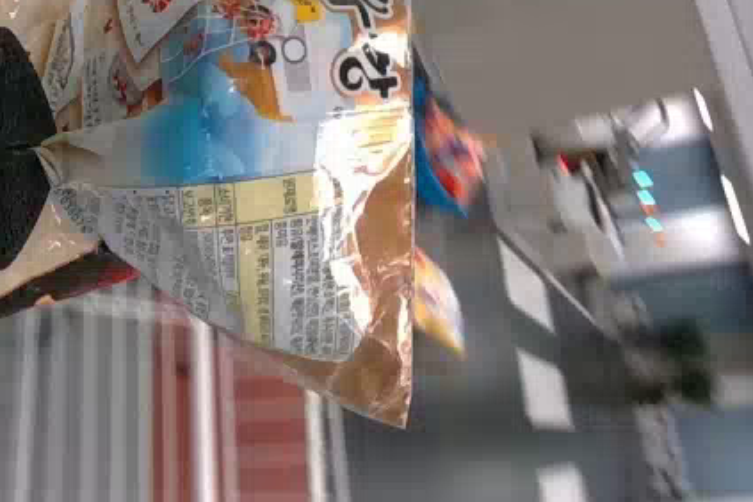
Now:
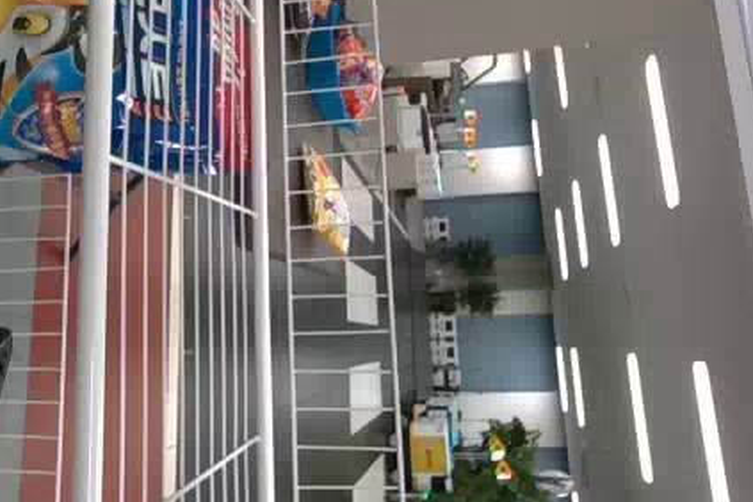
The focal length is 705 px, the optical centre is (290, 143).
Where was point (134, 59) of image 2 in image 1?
hidden
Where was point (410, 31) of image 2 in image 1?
[520, 98]
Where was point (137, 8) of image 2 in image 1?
hidden
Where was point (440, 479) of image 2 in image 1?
out of view
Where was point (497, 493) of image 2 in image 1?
out of view
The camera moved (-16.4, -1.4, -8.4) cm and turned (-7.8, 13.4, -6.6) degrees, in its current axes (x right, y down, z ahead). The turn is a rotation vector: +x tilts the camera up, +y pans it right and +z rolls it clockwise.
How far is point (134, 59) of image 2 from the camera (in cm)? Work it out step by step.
Same point in image 1: hidden, so can't triangulate
Depth by eye ≈ 48.9 cm
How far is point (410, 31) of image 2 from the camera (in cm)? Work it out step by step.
Same point in image 1: (520, 98)
Lens distortion: small
Without the rotation = (520, 98) rotated by (7.8, -13.4, 6.6) degrees = (359, 21)
Parallax in x = 359 - 410 = -51 px
Pixels from centre = 359 - 290 = 69 px
Depth = (focal length · move right - pixels from centre · move ahead) / parallax = (705 · (-16.4) - 69 · (-8.4)) / (-51) = (-11562 - (-579.6)) / (-51) = -10982.4 / (-51) = 215.3 cm
